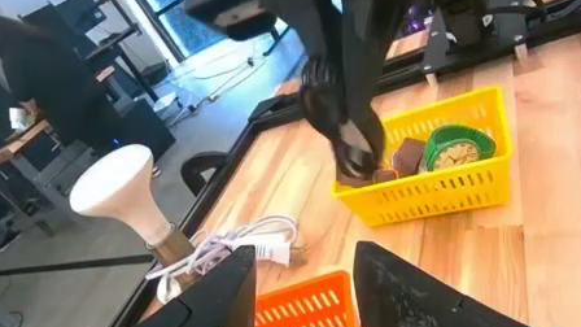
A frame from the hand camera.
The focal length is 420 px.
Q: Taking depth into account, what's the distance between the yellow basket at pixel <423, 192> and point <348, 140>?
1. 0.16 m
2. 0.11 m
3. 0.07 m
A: 1
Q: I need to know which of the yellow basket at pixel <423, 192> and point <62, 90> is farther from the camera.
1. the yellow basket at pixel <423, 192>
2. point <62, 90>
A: 2
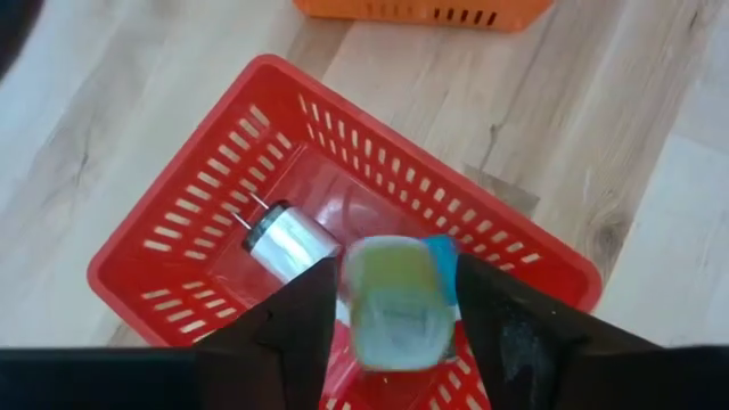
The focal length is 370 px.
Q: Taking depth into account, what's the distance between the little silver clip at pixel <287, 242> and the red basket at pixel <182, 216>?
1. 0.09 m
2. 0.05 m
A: 2
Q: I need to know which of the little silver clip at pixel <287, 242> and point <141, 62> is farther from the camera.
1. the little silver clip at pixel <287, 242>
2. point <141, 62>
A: 2
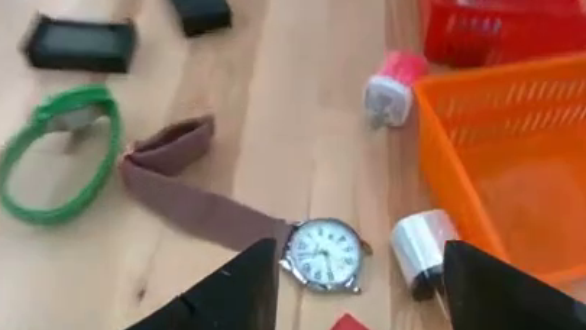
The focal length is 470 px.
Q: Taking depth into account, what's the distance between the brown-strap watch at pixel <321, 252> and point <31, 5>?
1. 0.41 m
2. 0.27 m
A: 2
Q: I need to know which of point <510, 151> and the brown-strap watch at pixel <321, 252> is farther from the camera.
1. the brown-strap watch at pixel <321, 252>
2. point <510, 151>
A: 2
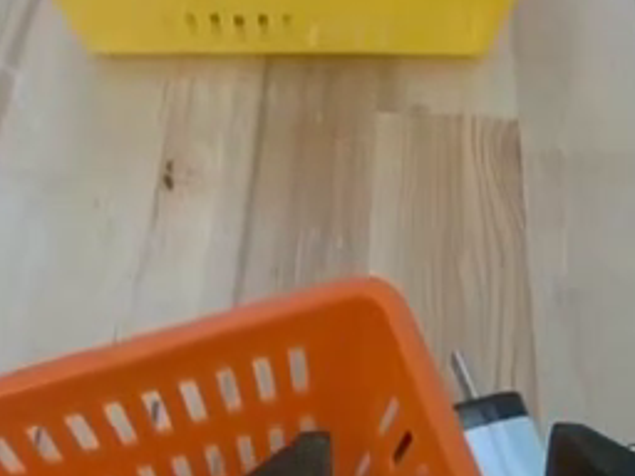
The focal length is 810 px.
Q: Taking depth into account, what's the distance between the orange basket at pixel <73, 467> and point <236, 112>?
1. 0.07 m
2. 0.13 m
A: 2
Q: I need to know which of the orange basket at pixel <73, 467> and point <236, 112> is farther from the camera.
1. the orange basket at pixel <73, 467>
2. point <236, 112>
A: 2
